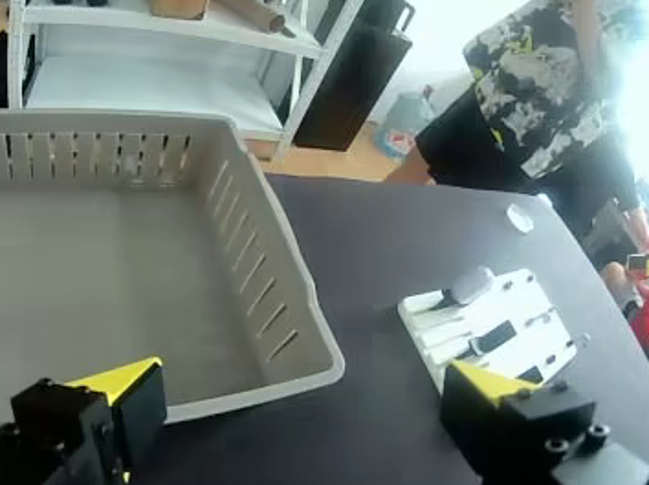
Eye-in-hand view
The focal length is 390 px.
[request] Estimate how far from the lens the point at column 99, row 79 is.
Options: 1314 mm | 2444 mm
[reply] 1314 mm
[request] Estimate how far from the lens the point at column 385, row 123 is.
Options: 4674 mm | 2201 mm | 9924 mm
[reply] 2201 mm
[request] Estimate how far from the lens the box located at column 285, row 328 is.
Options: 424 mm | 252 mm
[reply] 252 mm
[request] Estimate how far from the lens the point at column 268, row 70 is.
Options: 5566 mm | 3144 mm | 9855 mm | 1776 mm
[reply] 1776 mm
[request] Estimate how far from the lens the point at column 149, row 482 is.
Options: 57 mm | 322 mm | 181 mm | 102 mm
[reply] 181 mm
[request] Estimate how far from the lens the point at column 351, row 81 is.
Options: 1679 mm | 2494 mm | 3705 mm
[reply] 1679 mm
